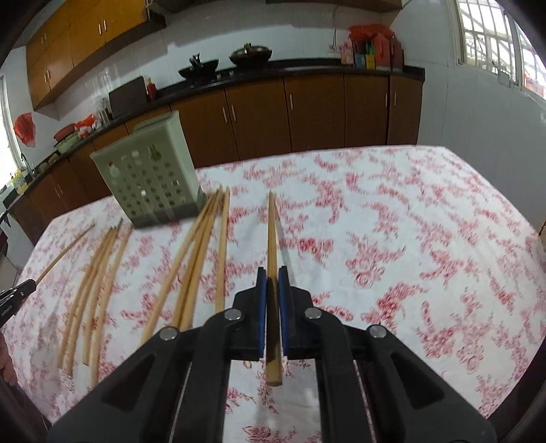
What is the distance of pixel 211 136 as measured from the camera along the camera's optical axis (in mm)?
1298

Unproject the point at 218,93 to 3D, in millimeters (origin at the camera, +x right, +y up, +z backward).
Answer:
(-341, 816, -1111)

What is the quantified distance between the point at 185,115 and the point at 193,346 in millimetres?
1441

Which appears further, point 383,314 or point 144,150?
point 144,150

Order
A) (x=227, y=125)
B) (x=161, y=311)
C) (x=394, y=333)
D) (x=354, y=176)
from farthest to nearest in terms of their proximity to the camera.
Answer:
(x=227, y=125)
(x=354, y=176)
(x=161, y=311)
(x=394, y=333)

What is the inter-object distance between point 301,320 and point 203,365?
0.043m

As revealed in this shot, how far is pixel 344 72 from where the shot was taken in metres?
1.077

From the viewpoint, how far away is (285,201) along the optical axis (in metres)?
0.291

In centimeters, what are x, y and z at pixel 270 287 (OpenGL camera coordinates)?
(-0.1, -3.8, -12.0)

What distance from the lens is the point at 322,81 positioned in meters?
1.125

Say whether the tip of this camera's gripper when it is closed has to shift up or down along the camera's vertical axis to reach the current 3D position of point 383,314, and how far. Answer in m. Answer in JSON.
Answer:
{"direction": "down", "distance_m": 0.045}

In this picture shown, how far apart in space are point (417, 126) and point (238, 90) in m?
1.486

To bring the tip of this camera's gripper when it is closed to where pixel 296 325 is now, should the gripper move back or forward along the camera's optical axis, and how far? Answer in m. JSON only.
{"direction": "back", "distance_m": 0.053}

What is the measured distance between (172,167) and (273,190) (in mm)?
151

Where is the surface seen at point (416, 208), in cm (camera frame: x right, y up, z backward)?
(20.4, 1.9, -24.5)

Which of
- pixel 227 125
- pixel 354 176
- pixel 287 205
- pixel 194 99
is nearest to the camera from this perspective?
pixel 287 205

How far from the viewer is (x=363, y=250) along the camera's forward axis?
0.683ft

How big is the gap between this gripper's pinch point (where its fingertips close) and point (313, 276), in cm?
7.8

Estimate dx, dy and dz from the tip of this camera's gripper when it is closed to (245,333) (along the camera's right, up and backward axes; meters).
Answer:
(-0.011, -0.007, 0.056)

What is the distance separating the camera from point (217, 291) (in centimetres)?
19.3

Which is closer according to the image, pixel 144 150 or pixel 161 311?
pixel 161 311

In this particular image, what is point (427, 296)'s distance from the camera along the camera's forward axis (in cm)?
15.2

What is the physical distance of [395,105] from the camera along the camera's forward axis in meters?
1.219

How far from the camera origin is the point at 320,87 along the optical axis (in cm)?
114.9

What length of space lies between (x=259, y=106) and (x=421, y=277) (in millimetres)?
1337

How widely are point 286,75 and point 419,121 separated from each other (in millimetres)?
1186
